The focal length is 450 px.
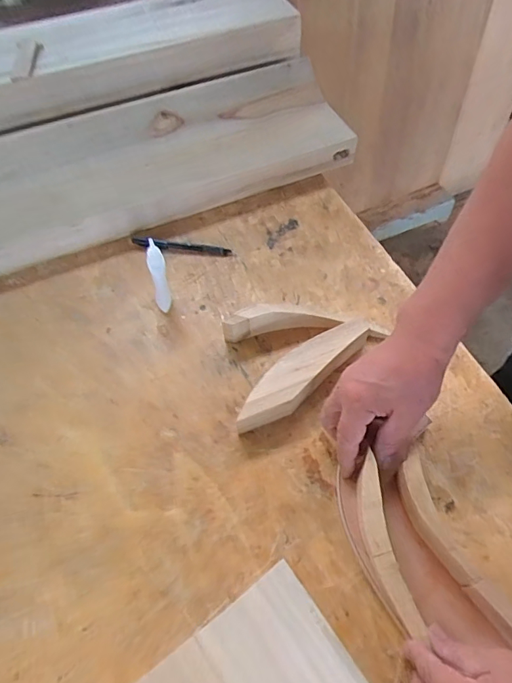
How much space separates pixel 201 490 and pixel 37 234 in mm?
400

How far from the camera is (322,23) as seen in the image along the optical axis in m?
1.171

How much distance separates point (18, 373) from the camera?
0.541 meters

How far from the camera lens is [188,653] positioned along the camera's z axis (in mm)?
352

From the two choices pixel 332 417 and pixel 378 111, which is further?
pixel 378 111

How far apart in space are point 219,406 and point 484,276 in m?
0.296

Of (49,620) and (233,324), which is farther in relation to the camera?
(233,324)

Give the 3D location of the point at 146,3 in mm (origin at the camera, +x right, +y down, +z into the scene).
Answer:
(-189, -584, 781)

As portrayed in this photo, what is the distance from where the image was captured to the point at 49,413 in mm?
511

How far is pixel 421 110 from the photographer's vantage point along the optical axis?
148.4 centimetres

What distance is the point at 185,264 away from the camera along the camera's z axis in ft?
2.044

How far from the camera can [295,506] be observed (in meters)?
0.451

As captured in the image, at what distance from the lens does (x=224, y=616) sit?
36.1cm

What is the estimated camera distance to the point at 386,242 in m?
1.745

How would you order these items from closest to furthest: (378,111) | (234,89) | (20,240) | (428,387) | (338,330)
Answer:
(428,387)
(338,330)
(20,240)
(234,89)
(378,111)

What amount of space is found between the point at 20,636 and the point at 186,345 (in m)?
0.323

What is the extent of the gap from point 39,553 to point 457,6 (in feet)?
5.265

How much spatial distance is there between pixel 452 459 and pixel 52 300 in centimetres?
52.1

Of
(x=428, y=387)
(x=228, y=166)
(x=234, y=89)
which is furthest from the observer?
(x=234, y=89)

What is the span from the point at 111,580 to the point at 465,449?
37.6 cm

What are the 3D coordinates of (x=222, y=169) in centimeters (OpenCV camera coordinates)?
(-4.9, -25.0, 65.9)

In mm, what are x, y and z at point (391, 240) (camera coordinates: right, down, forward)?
(527, -394, 1756)

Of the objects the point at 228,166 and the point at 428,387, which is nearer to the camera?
the point at 428,387
